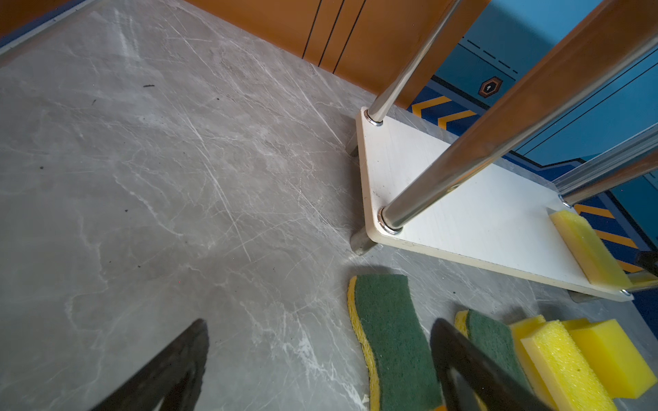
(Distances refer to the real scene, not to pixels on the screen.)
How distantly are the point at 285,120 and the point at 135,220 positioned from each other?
227 millimetres

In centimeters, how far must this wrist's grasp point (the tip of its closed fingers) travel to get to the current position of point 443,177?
14.6

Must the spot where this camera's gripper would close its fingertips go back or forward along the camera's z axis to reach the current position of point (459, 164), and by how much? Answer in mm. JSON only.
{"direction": "forward", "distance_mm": 74}

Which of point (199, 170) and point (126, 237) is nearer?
point (126, 237)

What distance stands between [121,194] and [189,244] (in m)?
0.075

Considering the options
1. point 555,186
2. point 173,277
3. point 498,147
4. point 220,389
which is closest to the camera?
point 498,147

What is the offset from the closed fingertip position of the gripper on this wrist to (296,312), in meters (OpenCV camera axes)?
(-0.023, 0.049, 0.127)

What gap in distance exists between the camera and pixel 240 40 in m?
0.416

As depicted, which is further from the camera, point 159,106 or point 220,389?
point 159,106

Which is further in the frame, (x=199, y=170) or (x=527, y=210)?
(x=527, y=210)

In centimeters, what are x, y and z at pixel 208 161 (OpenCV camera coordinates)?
(-12.9, -4.3, 26.5)

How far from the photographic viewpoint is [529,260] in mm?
307

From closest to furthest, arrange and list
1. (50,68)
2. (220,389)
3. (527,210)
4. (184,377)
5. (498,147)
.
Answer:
(184,377), (498,147), (220,389), (50,68), (527,210)

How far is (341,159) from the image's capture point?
361 millimetres

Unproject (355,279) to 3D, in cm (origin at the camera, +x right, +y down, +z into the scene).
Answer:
(3.6, 7.8, 24.6)

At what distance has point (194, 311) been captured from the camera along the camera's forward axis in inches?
7.48

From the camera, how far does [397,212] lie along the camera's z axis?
22.0 centimetres

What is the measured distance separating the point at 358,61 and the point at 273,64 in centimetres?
19.2

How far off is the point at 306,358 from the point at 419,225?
169 millimetres

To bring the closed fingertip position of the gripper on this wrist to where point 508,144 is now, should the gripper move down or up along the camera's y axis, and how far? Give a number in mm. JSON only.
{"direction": "up", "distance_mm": 84}

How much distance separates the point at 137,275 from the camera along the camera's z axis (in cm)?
18.8

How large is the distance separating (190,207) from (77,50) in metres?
0.236

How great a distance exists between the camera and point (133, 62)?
29.4 centimetres

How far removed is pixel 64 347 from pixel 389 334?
0.246 meters

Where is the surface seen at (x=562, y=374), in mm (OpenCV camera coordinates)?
(275, 184, 262)

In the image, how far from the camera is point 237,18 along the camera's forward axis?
1.465ft

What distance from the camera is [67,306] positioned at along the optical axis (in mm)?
163
